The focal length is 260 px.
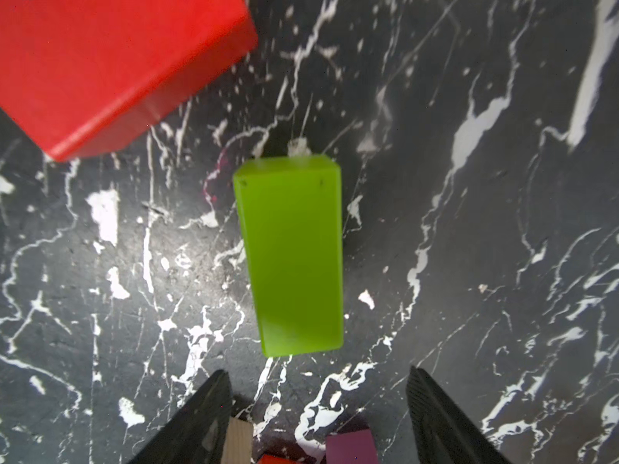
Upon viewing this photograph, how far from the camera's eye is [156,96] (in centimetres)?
6.9

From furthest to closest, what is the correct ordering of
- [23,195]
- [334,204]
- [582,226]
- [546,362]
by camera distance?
[546,362], [582,226], [23,195], [334,204]

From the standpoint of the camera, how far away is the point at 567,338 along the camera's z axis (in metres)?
0.15

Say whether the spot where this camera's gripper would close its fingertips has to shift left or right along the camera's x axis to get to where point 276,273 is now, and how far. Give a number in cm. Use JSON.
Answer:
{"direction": "left", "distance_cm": 2.0}

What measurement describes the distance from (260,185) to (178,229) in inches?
2.09

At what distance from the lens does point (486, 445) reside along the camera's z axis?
0.05 m

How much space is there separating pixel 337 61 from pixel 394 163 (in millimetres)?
40

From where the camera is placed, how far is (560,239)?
0.12 meters

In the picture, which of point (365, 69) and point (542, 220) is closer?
point (365, 69)

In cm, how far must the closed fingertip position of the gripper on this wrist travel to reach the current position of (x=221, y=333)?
6.0

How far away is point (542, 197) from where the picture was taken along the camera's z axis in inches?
4.42

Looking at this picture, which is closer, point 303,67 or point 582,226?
point 303,67

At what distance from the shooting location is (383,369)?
142 mm

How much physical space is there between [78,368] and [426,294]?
168 millimetres

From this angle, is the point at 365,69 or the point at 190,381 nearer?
the point at 365,69

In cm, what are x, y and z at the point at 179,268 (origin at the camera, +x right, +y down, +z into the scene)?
(-5.4, 1.4, 11.1)

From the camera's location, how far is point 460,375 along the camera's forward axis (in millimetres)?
149

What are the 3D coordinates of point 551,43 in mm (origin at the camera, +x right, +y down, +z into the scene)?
(89, -64, 91)

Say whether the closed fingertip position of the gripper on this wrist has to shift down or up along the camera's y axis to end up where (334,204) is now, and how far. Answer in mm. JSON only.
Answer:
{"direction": "up", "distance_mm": 59}

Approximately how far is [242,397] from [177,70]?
0.14 metres

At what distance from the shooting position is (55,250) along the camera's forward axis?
0.344ft

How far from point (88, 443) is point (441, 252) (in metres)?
0.20

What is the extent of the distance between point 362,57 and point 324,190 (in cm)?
4.9

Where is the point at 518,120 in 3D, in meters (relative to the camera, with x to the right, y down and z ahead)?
(0.084, -0.041, 0.100)

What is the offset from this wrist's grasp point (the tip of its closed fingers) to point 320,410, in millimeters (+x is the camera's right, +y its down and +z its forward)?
(-4, 44, 56)

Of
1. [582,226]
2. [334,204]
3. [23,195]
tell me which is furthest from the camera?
[582,226]

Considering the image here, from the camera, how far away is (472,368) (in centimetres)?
14.8
